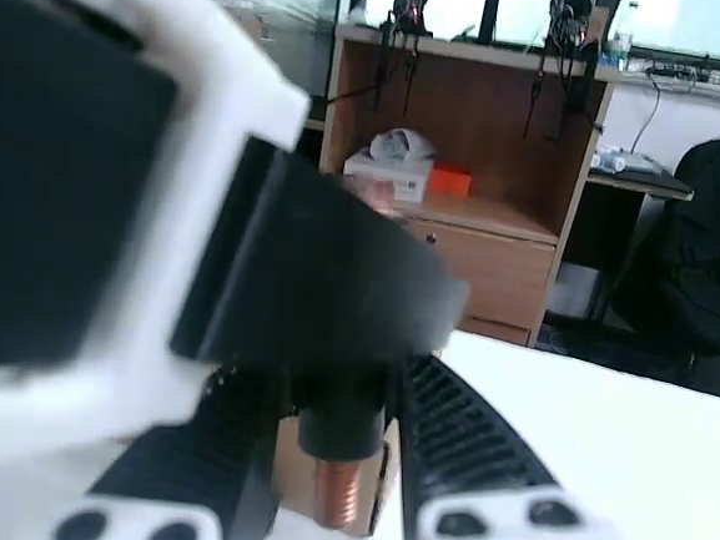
> How far is pixel (683,437) from me, looking through this camera? (in m)
Pixel (683,437) is at a depth of 0.37 m.
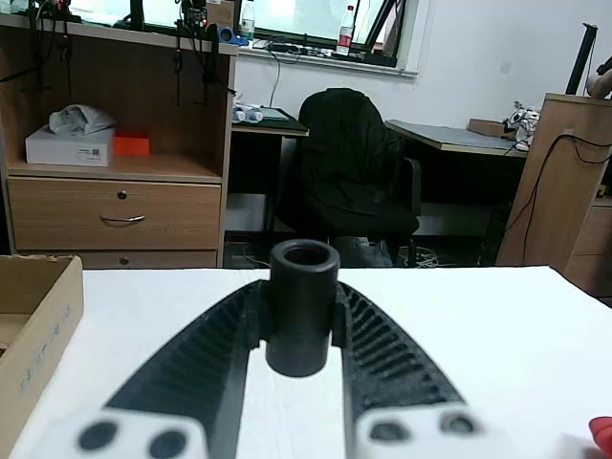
> How far is pixel (488,175) from me, looking through this camera? (in m)
Pixel (488,175) is at a depth of 2.20 m.
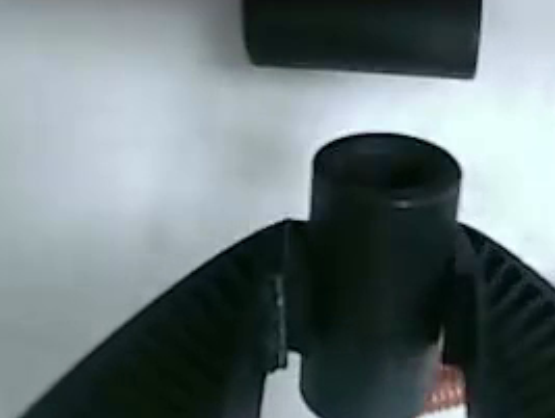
> How far is pixel (468,294) from me, looking through this camera? (in m)
Pixel (468,294) is at a depth of 0.12 m.
